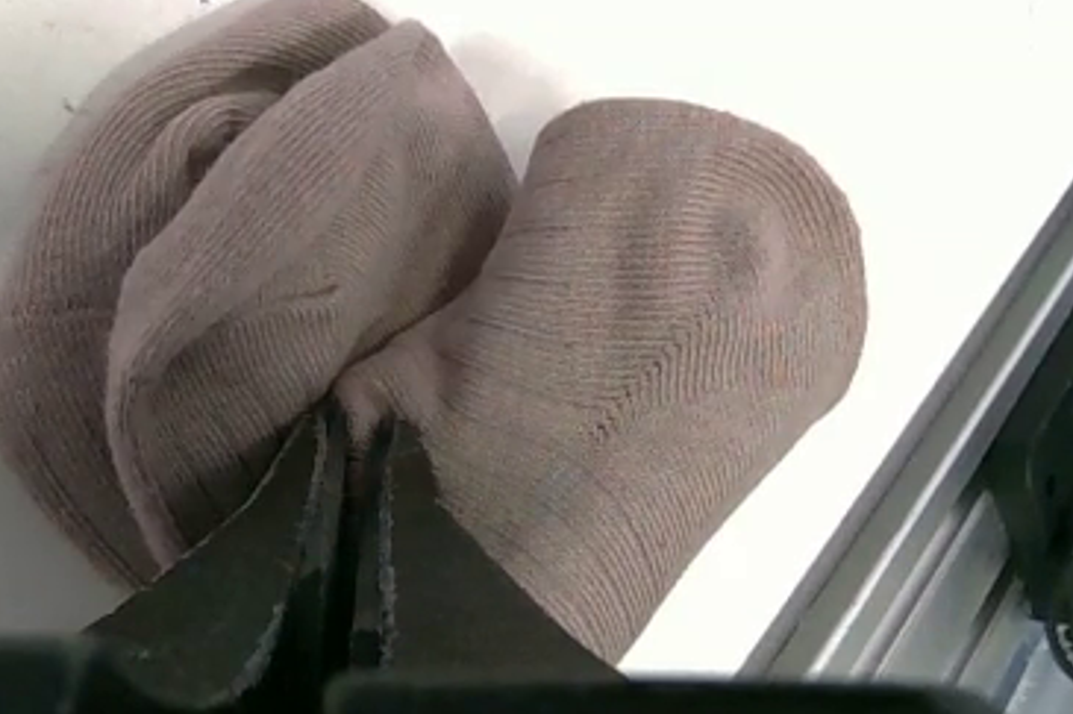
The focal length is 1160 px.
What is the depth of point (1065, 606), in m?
0.296
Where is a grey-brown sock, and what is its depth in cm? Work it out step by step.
Position in the image: (662, 318)
Endpoints: (502, 235), (771, 464)
Size in the image = √((771 - 502)² + (464 - 235)²) = 353 px
True size ≈ 4.7 cm
Distance from the camera = focal length × true size / size in the image = 1160 × 4.7 / 353 = 15.4 cm
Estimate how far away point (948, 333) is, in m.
0.280
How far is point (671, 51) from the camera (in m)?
0.213
